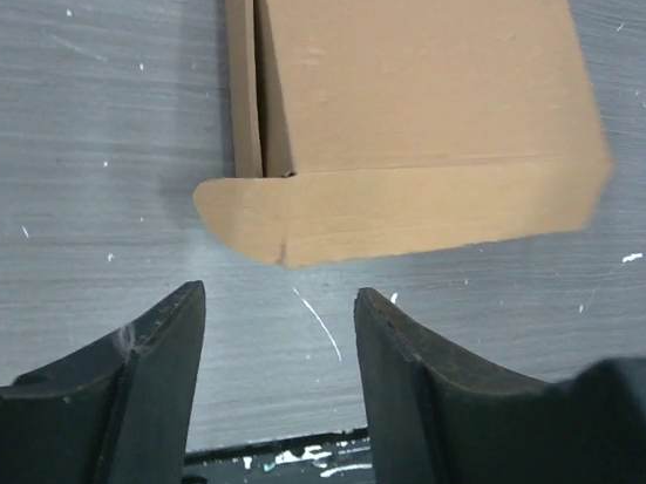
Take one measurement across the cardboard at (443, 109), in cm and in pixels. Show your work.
Real span ~ 28.1 cm
Edges: (232, 109), (597, 109)
Apparent span = 597 - 232 = 365 px
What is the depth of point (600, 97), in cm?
47.2
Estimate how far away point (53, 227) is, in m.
0.310
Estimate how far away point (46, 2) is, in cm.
29.9
